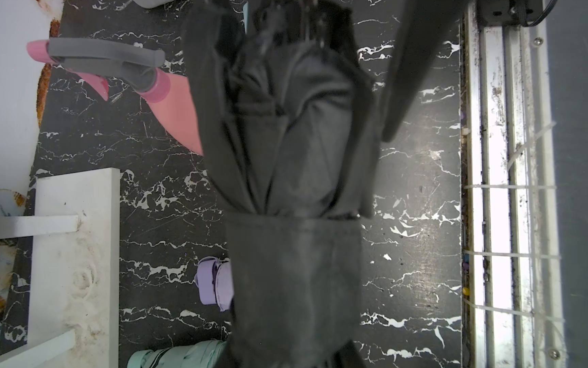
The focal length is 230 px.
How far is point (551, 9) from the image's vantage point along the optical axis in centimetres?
28.3

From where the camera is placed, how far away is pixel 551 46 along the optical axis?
28.6 cm

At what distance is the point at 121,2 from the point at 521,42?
0.639 metres

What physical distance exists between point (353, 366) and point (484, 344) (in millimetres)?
318

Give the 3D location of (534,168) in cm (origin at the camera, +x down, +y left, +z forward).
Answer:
(-1.8, -29.2, 27.8)

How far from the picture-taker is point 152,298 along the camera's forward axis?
341 mm

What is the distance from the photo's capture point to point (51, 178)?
1.223 ft

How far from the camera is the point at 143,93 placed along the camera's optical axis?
20.5cm

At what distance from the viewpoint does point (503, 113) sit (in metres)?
0.291

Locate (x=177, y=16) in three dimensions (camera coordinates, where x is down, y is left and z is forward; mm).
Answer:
(-270, 201, 386)

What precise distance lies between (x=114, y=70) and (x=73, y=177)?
0.291 metres

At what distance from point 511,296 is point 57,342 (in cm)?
58.9

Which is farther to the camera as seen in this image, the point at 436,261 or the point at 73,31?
the point at 73,31

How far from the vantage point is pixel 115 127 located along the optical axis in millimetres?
383

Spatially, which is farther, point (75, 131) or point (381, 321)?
point (75, 131)

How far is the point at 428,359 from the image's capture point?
27.8 cm

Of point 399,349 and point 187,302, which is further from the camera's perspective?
point 187,302
